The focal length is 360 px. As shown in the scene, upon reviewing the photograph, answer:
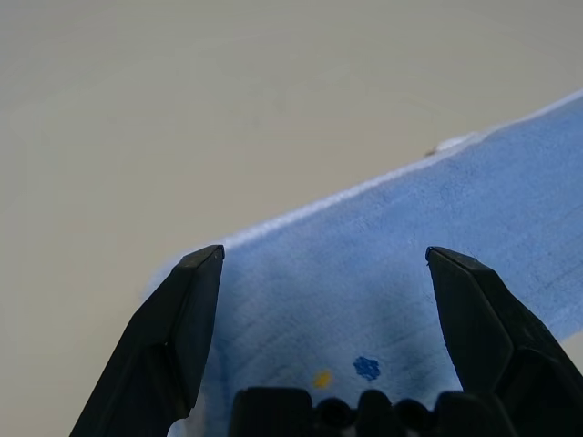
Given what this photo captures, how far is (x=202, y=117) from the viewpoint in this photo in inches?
10.19

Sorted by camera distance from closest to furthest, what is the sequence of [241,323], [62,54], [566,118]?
[241,323] → [566,118] → [62,54]

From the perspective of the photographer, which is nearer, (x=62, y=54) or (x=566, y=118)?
(x=566, y=118)

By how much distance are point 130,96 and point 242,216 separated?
0.519ft

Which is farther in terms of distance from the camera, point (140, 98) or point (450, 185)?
point (140, 98)

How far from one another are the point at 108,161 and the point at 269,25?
0.646 feet

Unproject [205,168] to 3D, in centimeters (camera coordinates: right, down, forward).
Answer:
(-5.5, -3.4, 22.9)

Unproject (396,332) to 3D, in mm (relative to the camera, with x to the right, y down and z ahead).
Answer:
(46, 49, 157)

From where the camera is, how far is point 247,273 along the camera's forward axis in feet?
0.576

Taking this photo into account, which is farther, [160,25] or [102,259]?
[160,25]

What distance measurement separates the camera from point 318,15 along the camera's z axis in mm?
334

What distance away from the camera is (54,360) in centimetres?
16.4

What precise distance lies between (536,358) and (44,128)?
1.052 feet

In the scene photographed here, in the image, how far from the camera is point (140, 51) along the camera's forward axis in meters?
0.321

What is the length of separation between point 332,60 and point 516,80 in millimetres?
137

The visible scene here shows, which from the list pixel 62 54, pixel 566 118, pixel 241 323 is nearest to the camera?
pixel 241 323

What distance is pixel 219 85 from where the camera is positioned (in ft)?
0.923

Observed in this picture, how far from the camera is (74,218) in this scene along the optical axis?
21.3 cm

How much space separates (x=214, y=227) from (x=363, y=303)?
9.1cm

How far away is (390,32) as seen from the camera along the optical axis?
1.013ft

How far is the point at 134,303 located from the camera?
178 millimetres

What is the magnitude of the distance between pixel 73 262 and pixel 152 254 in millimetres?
45

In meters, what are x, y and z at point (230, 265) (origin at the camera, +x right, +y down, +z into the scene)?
(-0.030, 0.022, 0.179)
